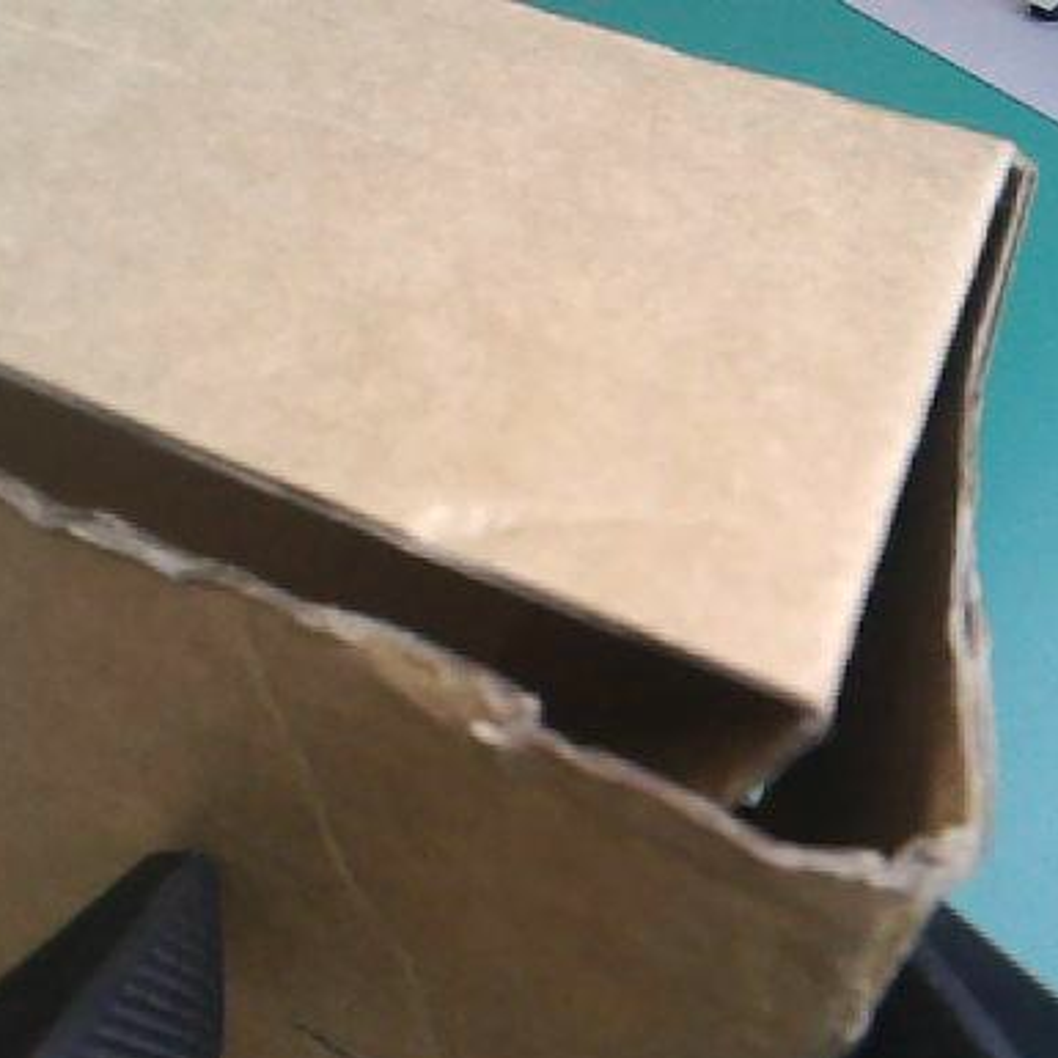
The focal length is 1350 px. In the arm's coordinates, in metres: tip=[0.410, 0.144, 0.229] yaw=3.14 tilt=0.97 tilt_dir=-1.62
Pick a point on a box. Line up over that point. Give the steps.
Box: at (375, 452)
Spot straight below the gripper: (523, 952)
Gap right in the image ≈ -0.015 m
Gap up in the image ≈ 0.021 m
Image right, in the arm's axes = (cos(yaw), sin(yaw)) = (cos(3.14), sin(3.14)) = (-1.000, 0.002)
Image up, in the arm's axes = (-sin(yaw), cos(yaw)) = (-0.002, -1.000)
Move = gap right · image right + gap up · image up = -0.015 · (-1.000, 0.002) + 0.021 · (-0.002, -1.000) = (0.015, -0.021) m
Target = tip + move = (0.410, 0.144) + (0.015, -0.021) = (0.425, 0.123) m
Length of the move = √(0.015² + (-0.021)²) = 0.026 m
Already lined up (within 0.02 m)? 0.026 ≥ 0.02, so no
